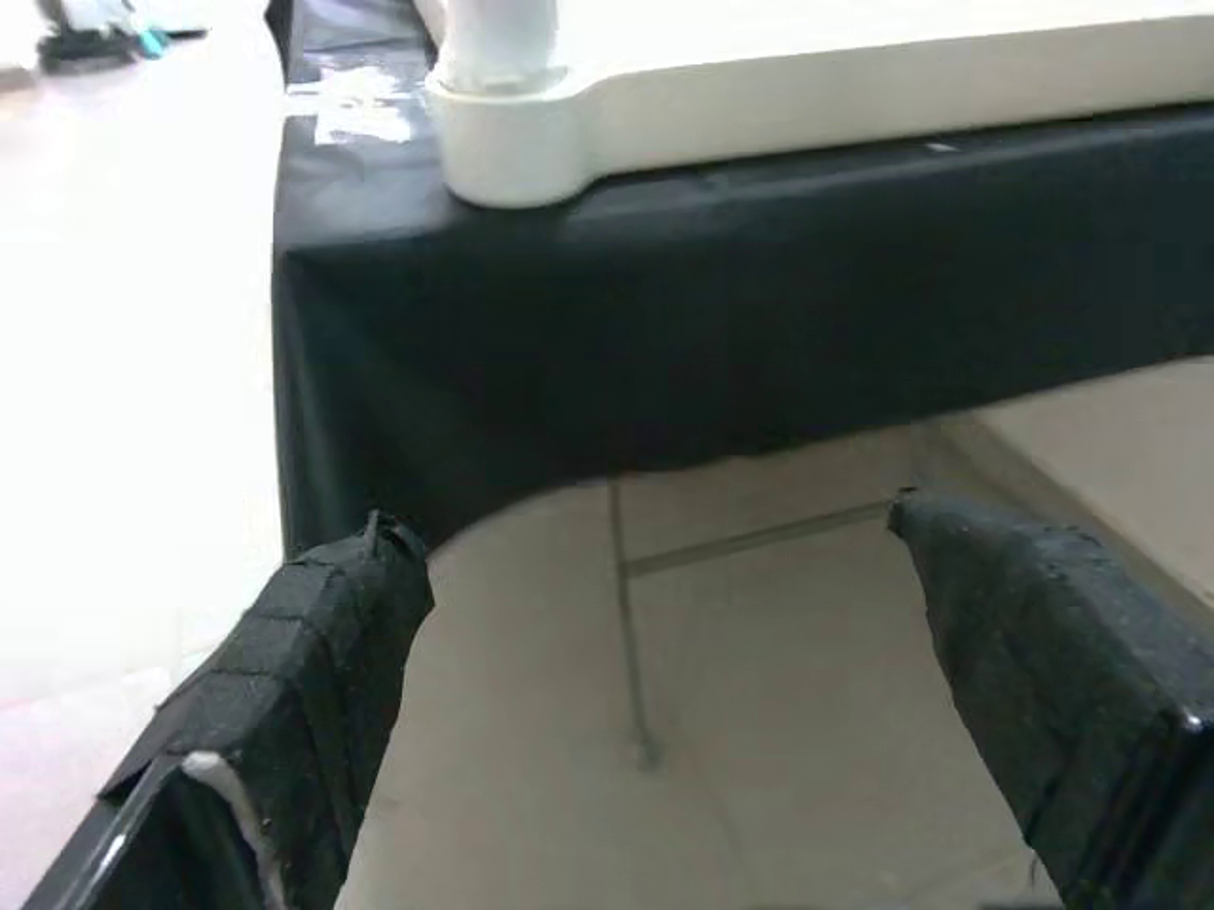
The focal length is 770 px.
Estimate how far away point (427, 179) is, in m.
0.295
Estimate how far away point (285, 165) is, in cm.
31.0
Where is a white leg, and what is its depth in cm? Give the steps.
Position in the image: (499, 42)
Edge pixels: (442, 47), (554, 47)
Apparent size = 554 − 442 = 112 px
True size ≈ 3.6 cm
Distance from the camera = focal length × true size ÷ apparent size = 770 × 3.6 ÷ 112 = 24.8 cm
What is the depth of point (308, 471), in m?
0.269
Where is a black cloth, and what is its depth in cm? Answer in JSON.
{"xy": [478, 359], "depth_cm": 28.5}
